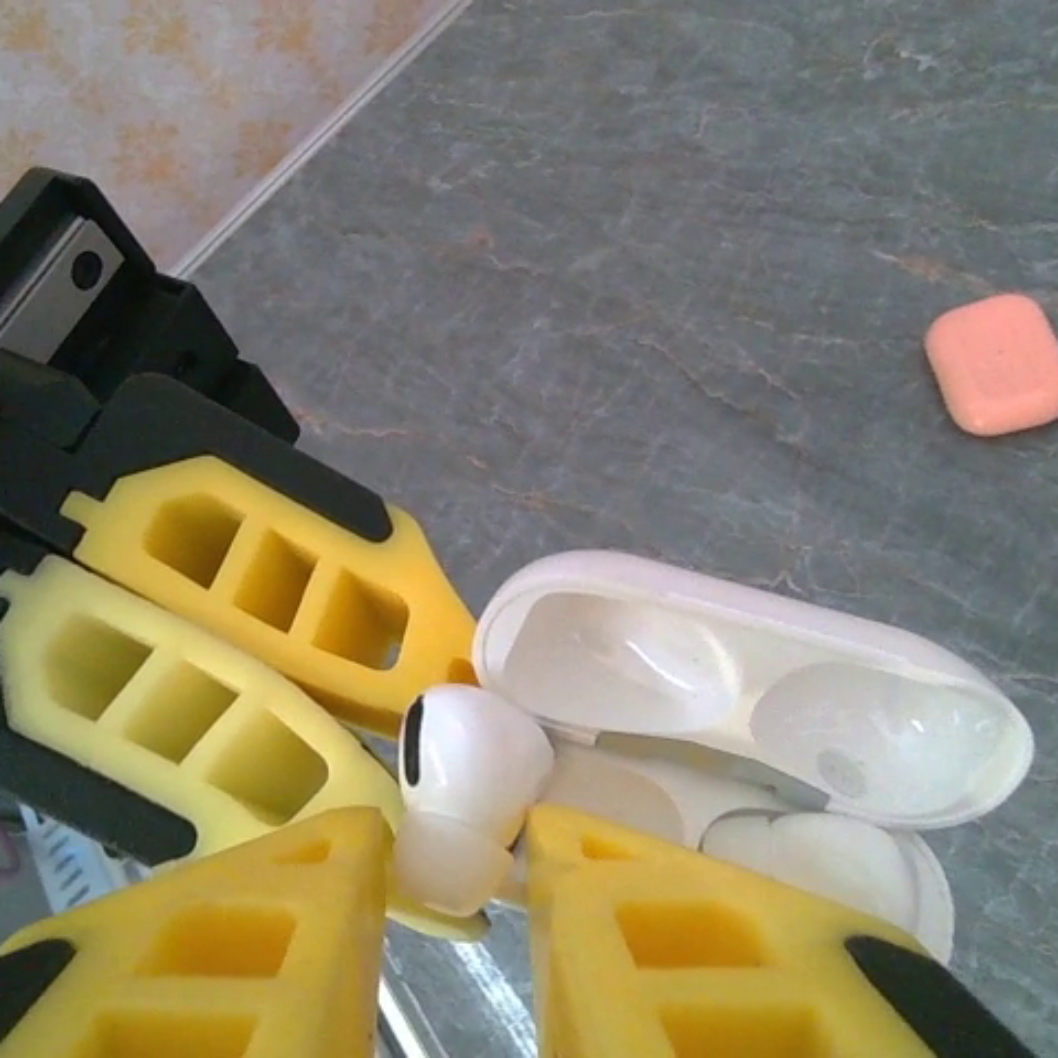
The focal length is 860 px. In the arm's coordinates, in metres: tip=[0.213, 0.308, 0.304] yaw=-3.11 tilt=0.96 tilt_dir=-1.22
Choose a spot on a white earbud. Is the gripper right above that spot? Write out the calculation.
White earbud: pixel (457, 763)
Going straight down, the gripper lands at: (455, 845)
Offset right in the image ≈ 0.001 m
Offset up in the image ≈ 0.008 m
Image right, in the arm's axes = (cos(yaw), sin(yaw)) = (cos(-3.11), sin(-3.11)) = (-1.000, -0.032)
Image up, in the arm's axes = (-sin(yaw), cos(yaw)) = (0.032, -1.000)
Move = offset right × image right + offset up × image up = 0.001 × (-1.000, -0.032) + 0.008 × (0.032, -1.000) = (-0.001, -0.008) m
Target = tip + move = (0.213, 0.308) + (-0.001, -0.008) = (0.212, 0.300) m
Distance to move = √((-0.001)² + (-0.008)²) = 0.008 m
Lined up (within 0.02 m)? 0.008 < 0.02, so yes
